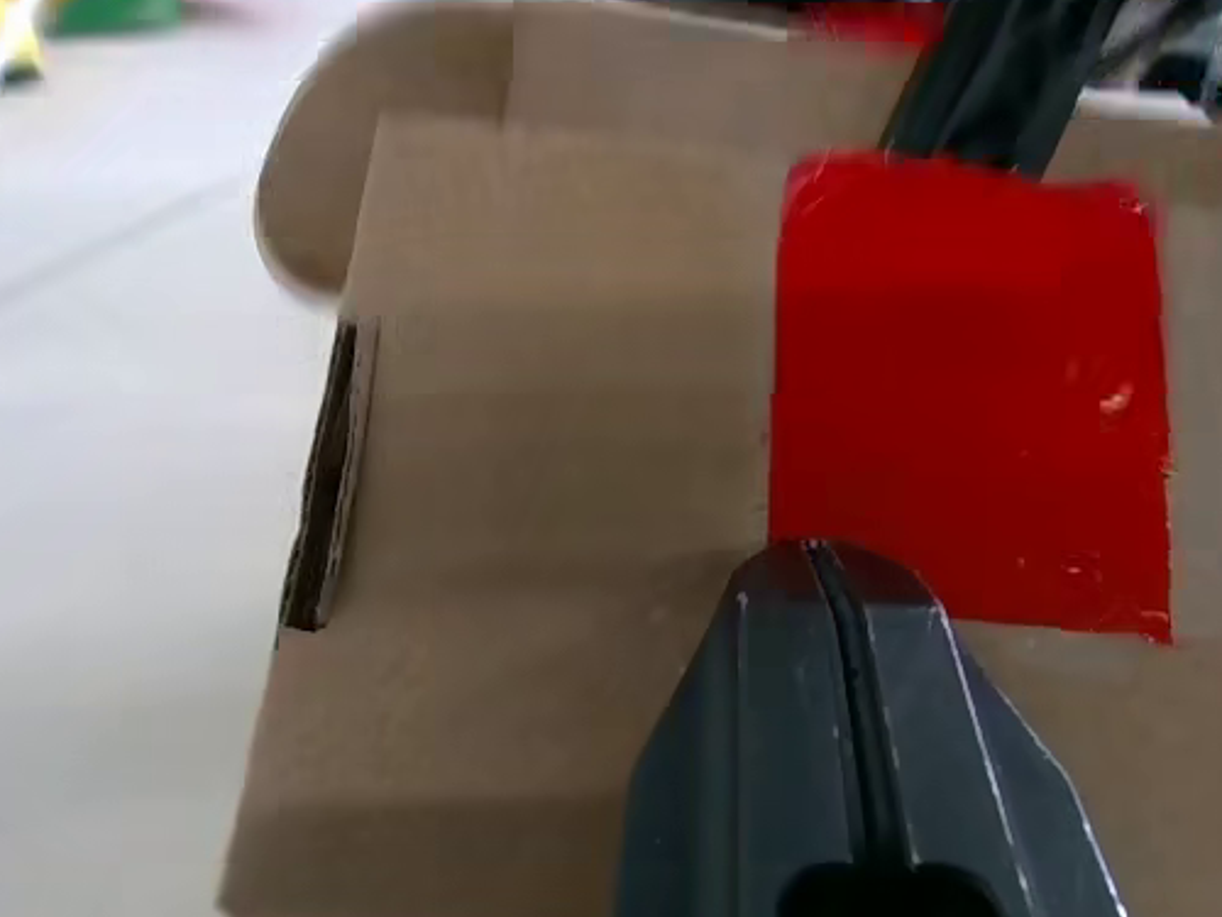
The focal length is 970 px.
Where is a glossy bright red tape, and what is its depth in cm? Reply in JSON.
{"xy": [969, 414], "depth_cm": 10.6}
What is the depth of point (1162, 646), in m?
0.10
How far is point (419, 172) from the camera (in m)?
0.11
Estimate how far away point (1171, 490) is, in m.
0.11
